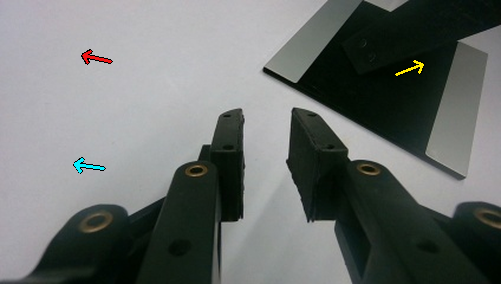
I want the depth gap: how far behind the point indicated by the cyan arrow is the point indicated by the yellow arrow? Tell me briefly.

Close to 8.4cm.

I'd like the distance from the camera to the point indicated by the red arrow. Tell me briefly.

The camera is 19.2cm from the point indicated by the red arrow.

